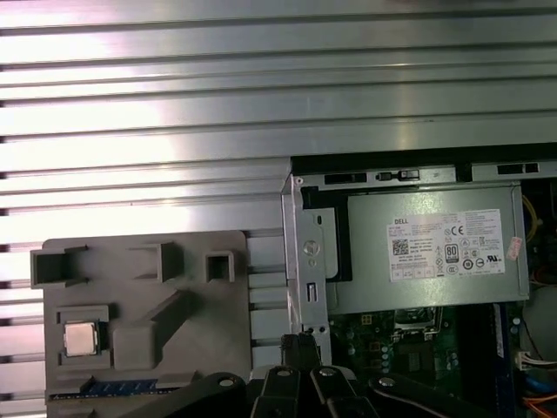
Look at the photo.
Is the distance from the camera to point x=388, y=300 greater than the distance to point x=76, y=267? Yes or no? no
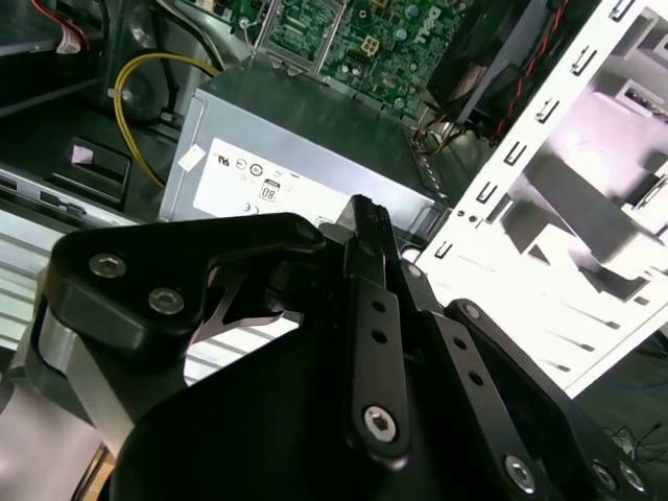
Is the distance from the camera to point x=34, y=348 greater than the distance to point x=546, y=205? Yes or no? no
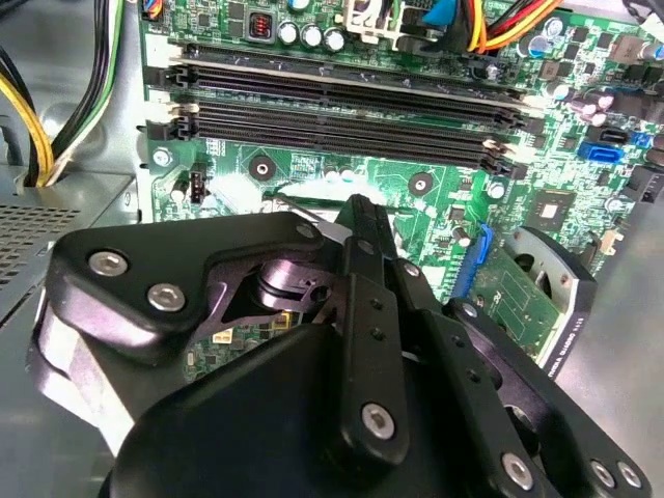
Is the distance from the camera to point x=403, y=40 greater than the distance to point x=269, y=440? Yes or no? yes
